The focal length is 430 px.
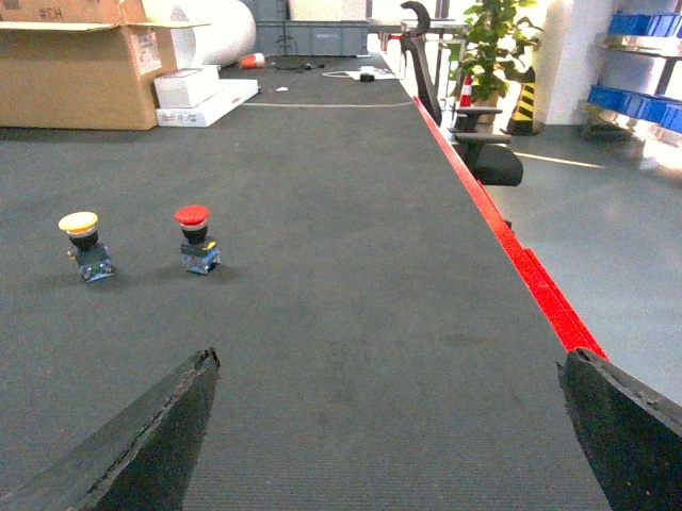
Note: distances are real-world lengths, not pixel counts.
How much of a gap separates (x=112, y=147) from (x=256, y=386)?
87.5cm

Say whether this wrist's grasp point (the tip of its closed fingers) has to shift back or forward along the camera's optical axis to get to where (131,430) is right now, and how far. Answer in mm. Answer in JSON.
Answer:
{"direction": "back", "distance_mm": 29}

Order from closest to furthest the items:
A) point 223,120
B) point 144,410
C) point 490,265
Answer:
point 144,410, point 490,265, point 223,120

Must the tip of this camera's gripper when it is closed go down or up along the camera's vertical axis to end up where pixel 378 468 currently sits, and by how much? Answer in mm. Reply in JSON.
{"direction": "down", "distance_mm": 129}

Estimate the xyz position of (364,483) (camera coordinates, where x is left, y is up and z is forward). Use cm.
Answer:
(-1.2, -15.8, 30.7)

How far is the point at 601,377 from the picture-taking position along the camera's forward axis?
0.089m

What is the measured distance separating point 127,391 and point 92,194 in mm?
533

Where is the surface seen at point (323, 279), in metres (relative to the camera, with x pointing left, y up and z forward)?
(0.031, -0.019, 0.533)

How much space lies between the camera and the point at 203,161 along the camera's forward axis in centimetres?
93.3

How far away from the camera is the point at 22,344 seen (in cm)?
42.3

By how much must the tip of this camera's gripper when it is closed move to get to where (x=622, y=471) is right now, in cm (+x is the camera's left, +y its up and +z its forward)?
(-4.4, -1.7, -1.9)

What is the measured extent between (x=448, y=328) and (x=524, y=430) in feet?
0.431

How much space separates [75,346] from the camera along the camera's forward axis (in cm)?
42.2

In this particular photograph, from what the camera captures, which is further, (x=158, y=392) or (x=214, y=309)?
(x=214, y=309)

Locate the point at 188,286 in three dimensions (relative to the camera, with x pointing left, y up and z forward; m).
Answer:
(0.192, -0.027, 0.512)

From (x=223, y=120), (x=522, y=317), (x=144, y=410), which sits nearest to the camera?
(x=144, y=410)

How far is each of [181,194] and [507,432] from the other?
66.4 cm

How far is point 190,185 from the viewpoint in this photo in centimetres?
80.8

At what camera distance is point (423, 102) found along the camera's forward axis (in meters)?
1.923

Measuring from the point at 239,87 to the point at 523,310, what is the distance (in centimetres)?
129.9

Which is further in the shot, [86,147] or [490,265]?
[86,147]

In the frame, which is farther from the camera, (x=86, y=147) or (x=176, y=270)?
(x=86, y=147)

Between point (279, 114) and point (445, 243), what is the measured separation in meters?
0.890

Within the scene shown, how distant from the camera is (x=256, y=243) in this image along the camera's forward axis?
2.000 feet

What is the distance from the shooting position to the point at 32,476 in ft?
1.013

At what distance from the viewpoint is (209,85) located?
129.4cm

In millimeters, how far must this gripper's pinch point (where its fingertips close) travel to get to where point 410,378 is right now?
305
